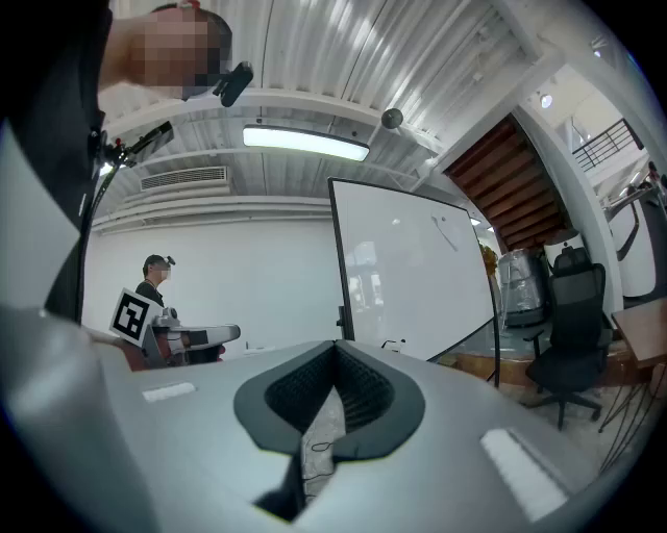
1. The spot at pixel x=444, y=144 — depth in m? Leave out the unit.
1.38
2. Report the depth value at the spot at pixel x=256, y=296. (in m) Leave out the unit.
2.03
3. Quick sanity check: the spot at pixel x=304, y=243 more than 1.4 meters out from the camera? (Y/N)
Y
4. Please identify which of the spot at pixel x=330, y=311 and the spot at pixel x=302, y=147 is nearest the camera.
spot at pixel x=302, y=147
